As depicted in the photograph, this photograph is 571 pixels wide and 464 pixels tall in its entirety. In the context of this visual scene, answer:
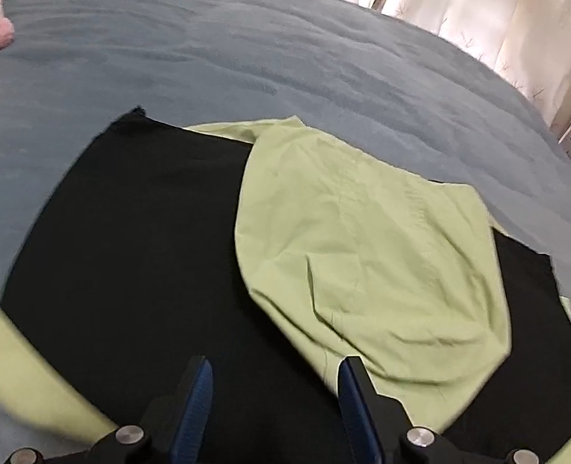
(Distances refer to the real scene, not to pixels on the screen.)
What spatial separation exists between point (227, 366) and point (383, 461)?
0.164 meters

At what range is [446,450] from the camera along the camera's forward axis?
0.062m

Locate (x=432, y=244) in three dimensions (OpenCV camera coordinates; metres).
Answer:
(0.143, 0.010, 0.334)

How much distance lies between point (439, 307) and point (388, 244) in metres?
0.073

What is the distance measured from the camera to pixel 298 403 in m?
0.211

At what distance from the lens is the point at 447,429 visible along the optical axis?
8.75 inches

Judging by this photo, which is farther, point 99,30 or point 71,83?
point 99,30

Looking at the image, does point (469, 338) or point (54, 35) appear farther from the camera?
point (54, 35)

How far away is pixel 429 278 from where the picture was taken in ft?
1.023

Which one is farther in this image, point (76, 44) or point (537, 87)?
point (537, 87)

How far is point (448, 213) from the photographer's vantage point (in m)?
0.355

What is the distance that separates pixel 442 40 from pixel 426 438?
1257mm

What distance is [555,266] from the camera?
1.434 feet

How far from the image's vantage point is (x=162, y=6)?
1.892ft

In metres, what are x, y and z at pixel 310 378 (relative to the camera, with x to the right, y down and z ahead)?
(0.017, 0.094, 0.224)

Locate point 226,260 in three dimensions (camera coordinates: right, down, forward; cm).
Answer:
(-4.3, 2.0, 26.3)

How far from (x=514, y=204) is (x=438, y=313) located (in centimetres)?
32.6

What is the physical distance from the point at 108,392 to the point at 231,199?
0.180 metres

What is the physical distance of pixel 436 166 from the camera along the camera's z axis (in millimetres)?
469

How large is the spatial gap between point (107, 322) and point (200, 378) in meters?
0.142

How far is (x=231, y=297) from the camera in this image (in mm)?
245

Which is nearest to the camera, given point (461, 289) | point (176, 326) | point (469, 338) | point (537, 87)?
point (176, 326)

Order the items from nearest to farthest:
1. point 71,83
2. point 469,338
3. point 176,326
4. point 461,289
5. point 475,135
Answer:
point 176,326, point 469,338, point 461,289, point 71,83, point 475,135
